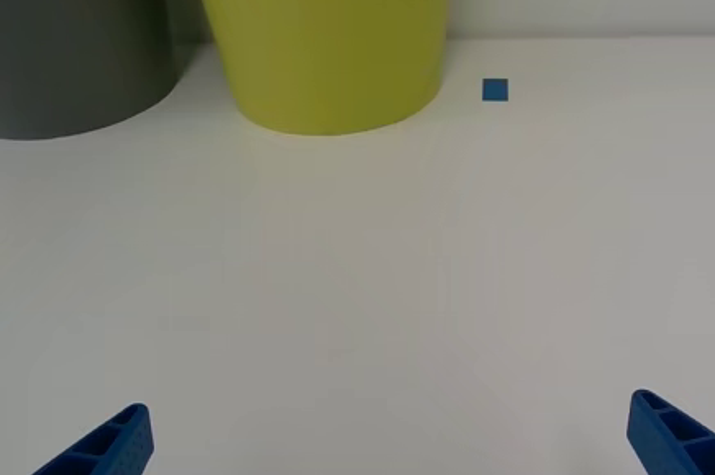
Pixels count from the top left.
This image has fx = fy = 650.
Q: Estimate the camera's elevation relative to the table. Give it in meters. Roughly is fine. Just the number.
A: 0.21
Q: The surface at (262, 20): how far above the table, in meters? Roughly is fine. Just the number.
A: 0.08
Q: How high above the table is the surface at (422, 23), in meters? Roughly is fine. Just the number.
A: 0.07
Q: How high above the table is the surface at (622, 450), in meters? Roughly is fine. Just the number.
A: 0.00
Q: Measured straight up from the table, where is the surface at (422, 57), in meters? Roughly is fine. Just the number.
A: 0.04
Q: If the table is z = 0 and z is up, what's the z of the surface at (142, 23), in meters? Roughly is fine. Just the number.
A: 0.06
